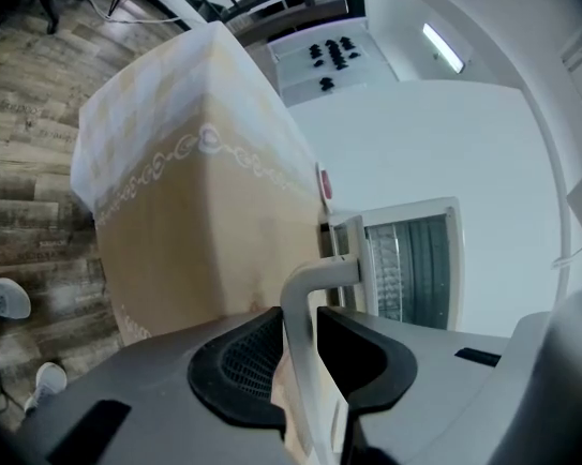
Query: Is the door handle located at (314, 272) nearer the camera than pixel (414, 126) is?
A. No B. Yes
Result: B.
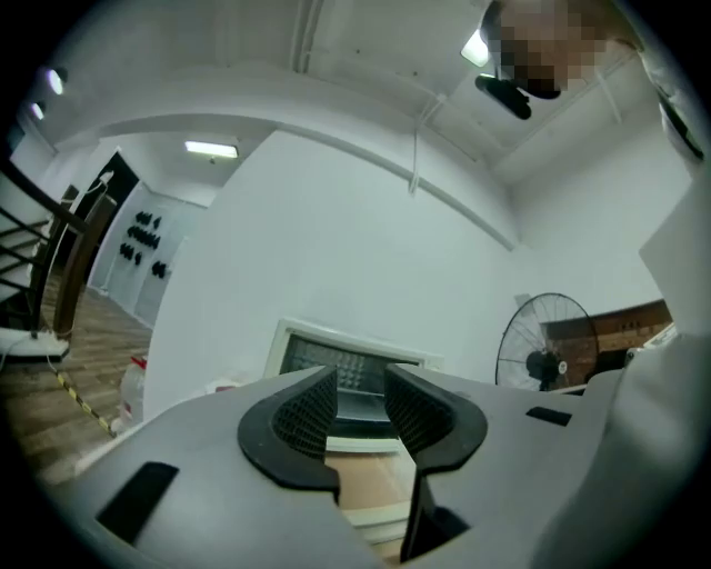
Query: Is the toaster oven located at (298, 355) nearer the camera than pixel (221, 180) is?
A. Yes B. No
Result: A.
